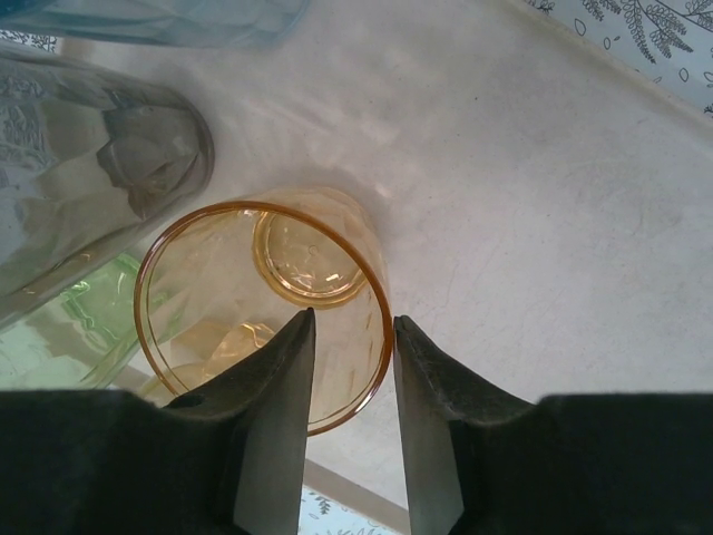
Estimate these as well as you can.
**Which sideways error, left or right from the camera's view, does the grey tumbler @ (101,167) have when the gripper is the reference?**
left

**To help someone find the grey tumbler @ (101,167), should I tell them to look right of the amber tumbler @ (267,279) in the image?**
no

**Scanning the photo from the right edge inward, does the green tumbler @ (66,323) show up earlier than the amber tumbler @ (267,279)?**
no

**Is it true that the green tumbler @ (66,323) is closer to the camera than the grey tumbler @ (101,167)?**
no

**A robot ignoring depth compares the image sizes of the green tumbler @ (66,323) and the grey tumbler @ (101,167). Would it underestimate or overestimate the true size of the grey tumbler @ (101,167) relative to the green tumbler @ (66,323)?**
overestimate

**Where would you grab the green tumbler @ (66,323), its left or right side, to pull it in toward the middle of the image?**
right

